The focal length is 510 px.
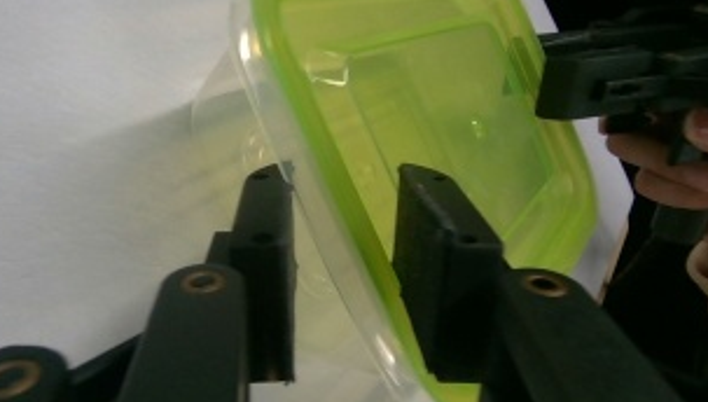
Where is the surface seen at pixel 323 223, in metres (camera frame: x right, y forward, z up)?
(-0.006, 0.099, -0.004)

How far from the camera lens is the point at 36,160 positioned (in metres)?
0.105

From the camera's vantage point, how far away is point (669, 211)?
0.270m

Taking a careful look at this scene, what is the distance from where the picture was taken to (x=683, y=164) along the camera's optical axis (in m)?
0.245

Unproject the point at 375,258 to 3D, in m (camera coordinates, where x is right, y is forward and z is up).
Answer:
(0.004, 0.099, -0.011)

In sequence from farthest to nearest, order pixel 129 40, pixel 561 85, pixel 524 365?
pixel 561 85 > pixel 129 40 > pixel 524 365

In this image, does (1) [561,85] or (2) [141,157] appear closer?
(2) [141,157]

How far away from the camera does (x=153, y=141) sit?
0.128 meters

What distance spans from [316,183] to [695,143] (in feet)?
0.651

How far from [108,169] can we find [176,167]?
0.019 m

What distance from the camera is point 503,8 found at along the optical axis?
0.204 metres

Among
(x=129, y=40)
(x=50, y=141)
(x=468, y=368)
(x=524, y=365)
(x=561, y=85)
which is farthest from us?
(x=561, y=85)

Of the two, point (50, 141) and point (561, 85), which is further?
point (561, 85)

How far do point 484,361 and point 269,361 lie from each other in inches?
1.38

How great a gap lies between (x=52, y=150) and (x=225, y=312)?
0.070m

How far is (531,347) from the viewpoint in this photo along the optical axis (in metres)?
0.065

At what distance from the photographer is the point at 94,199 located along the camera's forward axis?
0.366ft

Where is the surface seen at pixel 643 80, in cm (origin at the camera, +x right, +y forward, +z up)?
(10.7, 19.9, 4.5)

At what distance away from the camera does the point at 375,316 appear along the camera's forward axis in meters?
0.100

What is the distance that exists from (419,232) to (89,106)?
0.278 feet

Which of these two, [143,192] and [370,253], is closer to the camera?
[370,253]

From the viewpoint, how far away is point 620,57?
0.647ft

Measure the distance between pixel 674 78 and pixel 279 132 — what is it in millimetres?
172
